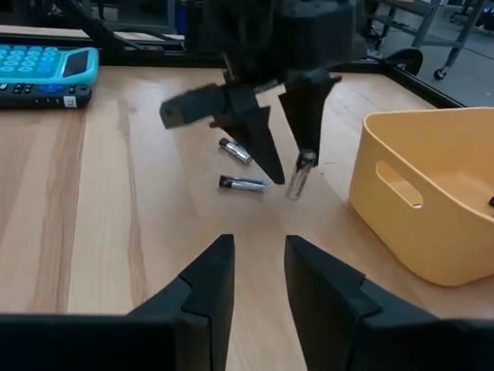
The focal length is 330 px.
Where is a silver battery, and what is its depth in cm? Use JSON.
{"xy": [306, 160], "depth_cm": 29.2}
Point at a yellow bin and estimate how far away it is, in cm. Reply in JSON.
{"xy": [444, 158], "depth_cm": 35.0}
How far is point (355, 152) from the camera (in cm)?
39.2
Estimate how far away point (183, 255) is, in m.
0.241
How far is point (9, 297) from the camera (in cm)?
19.9
